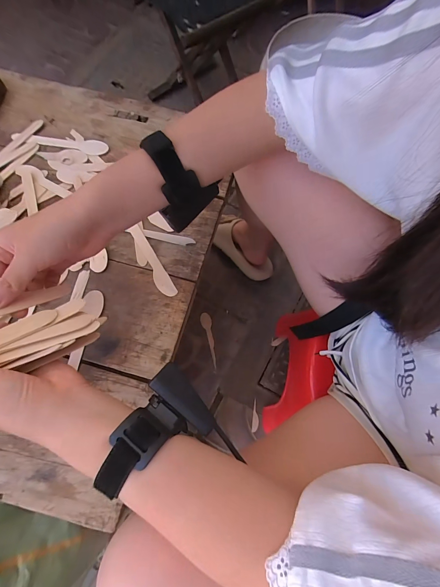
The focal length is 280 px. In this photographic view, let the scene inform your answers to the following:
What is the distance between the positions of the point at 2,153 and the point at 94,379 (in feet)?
1.273

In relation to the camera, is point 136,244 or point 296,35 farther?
point 296,35

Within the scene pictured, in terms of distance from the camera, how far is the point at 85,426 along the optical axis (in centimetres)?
21.5

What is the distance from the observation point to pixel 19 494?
30.6 cm

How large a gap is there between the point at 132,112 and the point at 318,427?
56.2 centimetres

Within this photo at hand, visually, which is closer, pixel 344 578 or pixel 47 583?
pixel 344 578

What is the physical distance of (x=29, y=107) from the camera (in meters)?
0.479

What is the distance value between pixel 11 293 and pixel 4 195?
0.258 meters

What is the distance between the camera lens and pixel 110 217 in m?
0.257

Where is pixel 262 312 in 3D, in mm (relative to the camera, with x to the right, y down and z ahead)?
(120, 53, 794)

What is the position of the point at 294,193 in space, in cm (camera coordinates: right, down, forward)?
(9.4, -12.6, 35.5)

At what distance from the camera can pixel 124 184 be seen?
0.247 meters

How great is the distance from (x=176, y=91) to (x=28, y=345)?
124.6cm

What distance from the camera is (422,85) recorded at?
0.182 metres

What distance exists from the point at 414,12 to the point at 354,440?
36.9 centimetres

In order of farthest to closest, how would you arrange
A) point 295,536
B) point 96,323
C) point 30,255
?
point 96,323 → point 30,255 → point 295,536

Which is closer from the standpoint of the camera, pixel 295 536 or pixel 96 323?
pixel 295 536

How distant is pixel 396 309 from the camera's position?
22.5 centimetres

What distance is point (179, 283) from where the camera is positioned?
379 millimetres

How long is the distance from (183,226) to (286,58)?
18.3cm

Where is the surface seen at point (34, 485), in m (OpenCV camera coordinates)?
(-0.205, 0.211, 0.310)

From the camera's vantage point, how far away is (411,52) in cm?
17.4

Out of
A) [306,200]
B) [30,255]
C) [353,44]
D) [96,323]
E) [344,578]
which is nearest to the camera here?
[344,578]
